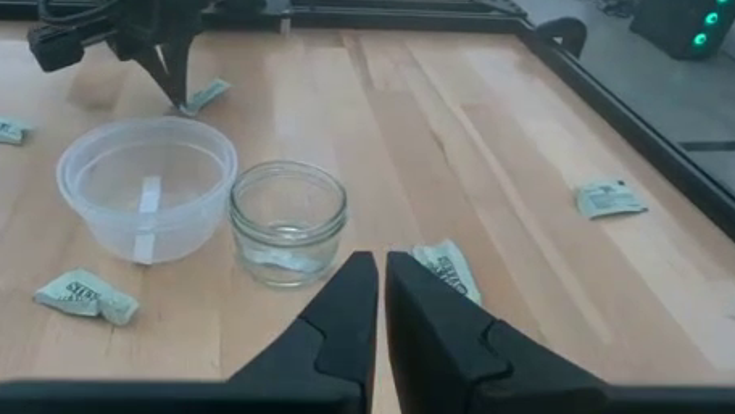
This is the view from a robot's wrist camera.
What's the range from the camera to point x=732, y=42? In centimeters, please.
331.0 centimeters.
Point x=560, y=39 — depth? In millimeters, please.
672 millimeters.
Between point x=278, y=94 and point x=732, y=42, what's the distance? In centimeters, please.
373.4 centimeters.
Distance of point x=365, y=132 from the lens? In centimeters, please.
47.0 centimeters.
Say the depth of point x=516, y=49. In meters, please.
0.674 meters.
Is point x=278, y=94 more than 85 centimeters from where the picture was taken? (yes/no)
No.
